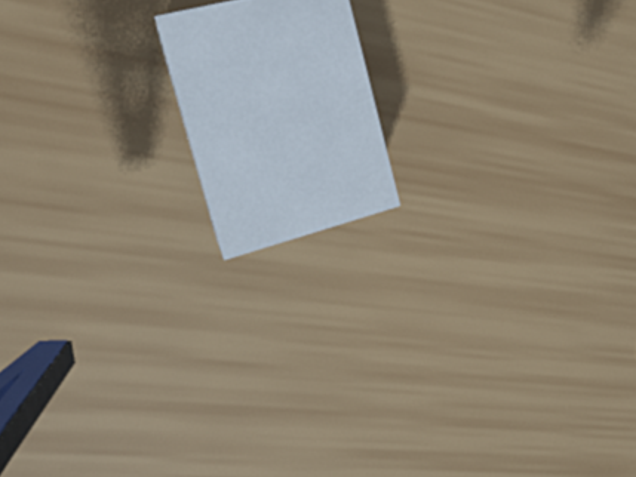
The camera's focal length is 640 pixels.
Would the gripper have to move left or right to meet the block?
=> Left
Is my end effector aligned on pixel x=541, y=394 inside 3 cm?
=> No
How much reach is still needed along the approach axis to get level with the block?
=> Roughly 2.7 cm
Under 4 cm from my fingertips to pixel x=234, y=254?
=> Yes
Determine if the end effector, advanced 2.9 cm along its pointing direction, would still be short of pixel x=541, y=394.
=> Yes
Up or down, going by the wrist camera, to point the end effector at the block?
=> Up
